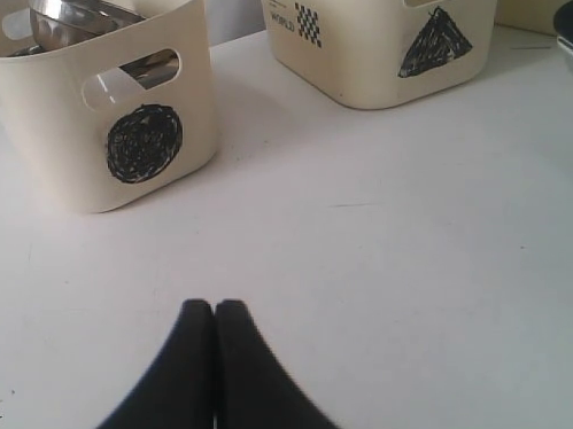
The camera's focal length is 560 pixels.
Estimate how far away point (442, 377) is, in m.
0.287
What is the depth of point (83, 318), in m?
0.365
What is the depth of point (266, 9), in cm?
61.6
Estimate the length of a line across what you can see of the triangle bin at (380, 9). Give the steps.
Actual span ≈ 22.2 cm
Edges: (266, 25), (493, 25)
Span in pixels = 493 − 266 = 227 px
